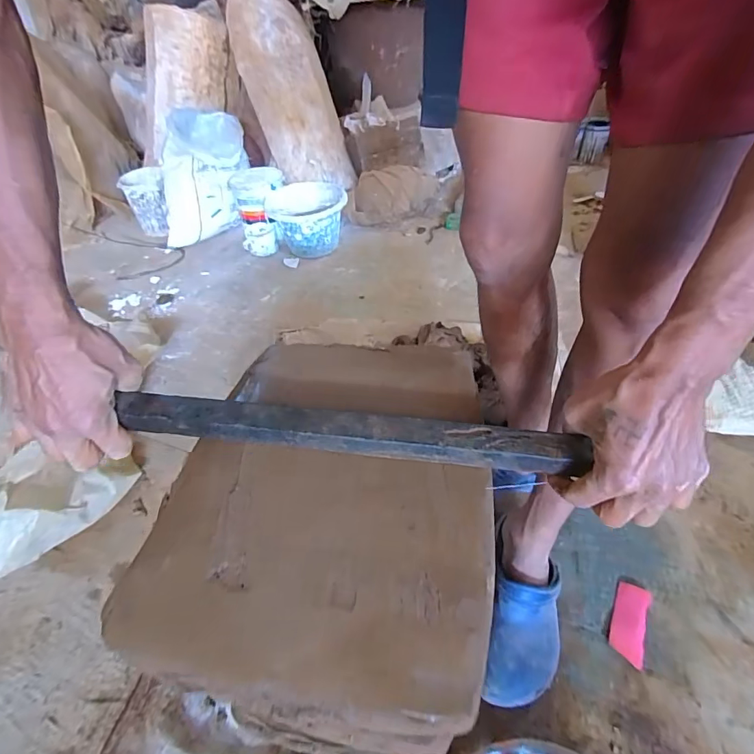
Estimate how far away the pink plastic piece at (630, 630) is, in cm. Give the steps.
Endpoints: (635, 582), (625, 659)
Physical span: about 11.3 cm
Apparent span = sqrt((635 - 625)^2 + (659 - 582)^2) = 78 px
Focal length: about 430 px
Distance = focal length * physical span / apparent span = 430 * 11.3 / 78 = 62.3 cm
